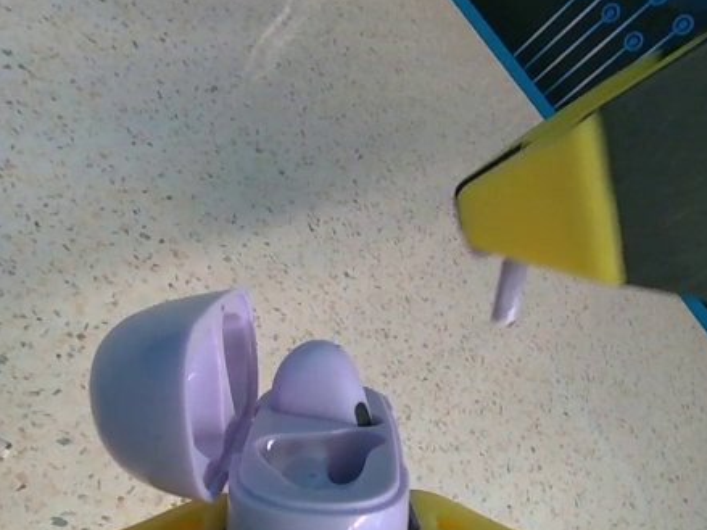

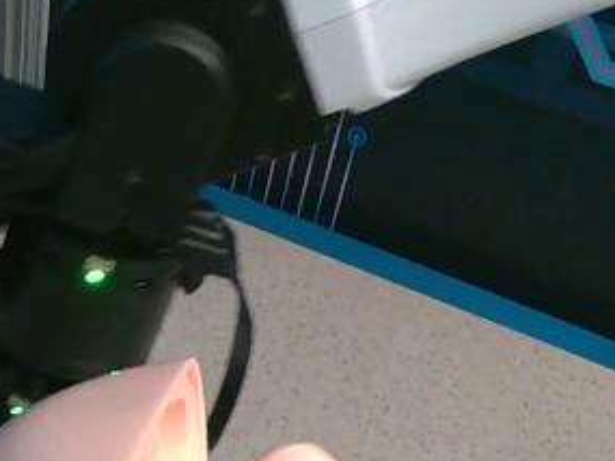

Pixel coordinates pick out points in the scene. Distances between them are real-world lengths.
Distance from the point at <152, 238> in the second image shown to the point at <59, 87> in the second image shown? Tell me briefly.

It comes to 45 mm.

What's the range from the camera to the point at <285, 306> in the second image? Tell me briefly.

Its depth is about 663 mm.

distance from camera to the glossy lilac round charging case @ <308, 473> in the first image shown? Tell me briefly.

The depth is 73 mm.

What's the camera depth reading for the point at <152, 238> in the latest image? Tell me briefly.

229 mm from the camera.

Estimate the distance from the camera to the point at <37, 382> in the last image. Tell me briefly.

258 mm, roughly.

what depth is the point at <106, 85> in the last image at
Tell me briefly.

205 mm, roughly.

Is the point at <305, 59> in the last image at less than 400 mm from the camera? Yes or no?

yes

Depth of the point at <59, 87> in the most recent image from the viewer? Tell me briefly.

I'd estimate 216 mm.

